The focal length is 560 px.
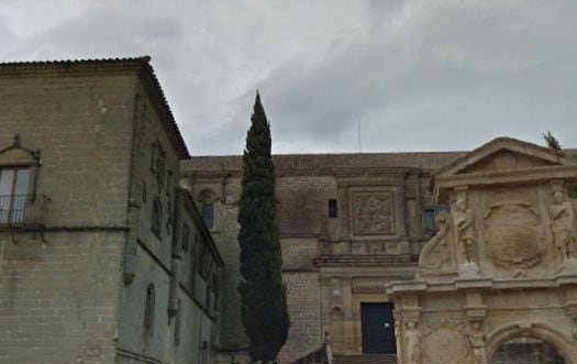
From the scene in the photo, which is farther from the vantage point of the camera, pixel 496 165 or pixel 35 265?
pixel 35 265

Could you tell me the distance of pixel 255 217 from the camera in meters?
23.9

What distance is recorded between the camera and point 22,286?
15783mm

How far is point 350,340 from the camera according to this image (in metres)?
25.9

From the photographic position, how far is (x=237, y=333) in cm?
2729

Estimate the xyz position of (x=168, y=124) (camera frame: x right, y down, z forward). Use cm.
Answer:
(-399, -193, 2064)

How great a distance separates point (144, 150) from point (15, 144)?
3425mm

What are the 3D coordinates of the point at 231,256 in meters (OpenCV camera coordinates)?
(-2.75, 3.88, 29.66)

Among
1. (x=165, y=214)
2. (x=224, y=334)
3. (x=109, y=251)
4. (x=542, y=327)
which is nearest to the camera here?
(x=542, y=327)

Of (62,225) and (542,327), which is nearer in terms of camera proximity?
(542,327)

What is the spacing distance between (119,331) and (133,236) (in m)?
2.59

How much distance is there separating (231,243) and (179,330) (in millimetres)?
9670

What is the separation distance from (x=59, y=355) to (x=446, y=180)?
439 inches

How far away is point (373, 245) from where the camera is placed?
2845 centimetres

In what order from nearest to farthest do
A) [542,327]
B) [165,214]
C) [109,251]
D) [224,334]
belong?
1. [542,327]
2. [109,251]
3. [165,214]
4. [224,334]

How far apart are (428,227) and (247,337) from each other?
36.5 ft

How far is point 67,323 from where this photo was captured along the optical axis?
15.1 m

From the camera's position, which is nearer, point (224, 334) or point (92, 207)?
point (92, 207)

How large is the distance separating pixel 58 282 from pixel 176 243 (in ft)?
18.9

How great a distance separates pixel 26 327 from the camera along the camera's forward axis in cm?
1530

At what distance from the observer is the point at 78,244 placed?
15939 millimetres

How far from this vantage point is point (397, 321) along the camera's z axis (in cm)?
775

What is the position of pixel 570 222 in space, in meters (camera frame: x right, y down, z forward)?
(3.91, 0.56, 7.27)
